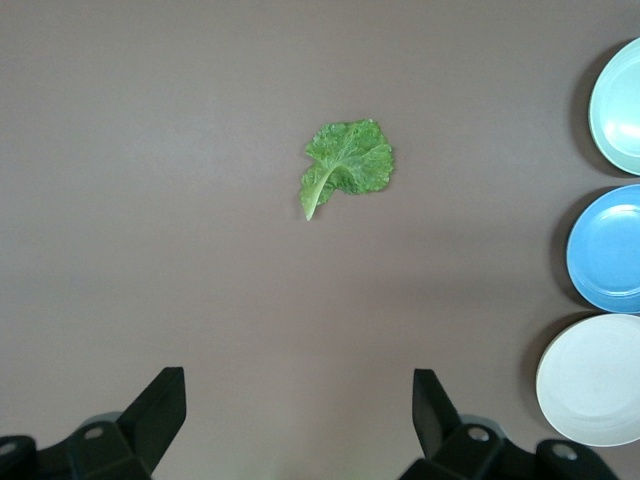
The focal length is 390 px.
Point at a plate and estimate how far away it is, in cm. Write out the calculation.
Pixel: (614, 105)
Edge pixels: (614, 56), (614, 164)
Size in the image = 164 − 56 = 108 px
Actual size ≈ 14.8 cm
Distance = focal length × actual size ÷ size in the image = 390 × 14.8 ÷ 108 = 53.4 cm
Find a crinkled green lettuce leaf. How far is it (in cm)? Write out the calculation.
Pixel: (350, 152)
Edge pixels: (302, 179), (387, 142)
Size in the image = √((387 − 302)² + (179 − 142)²) = 93 px
Actual size ≈ 13.9 cm
Distance = focal length × actual size ÷ size in the image = 390 × 13.9 ÷ 93 = 58.3 cm
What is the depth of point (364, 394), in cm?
65.0
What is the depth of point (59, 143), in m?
0.602
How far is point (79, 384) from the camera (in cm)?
66.5
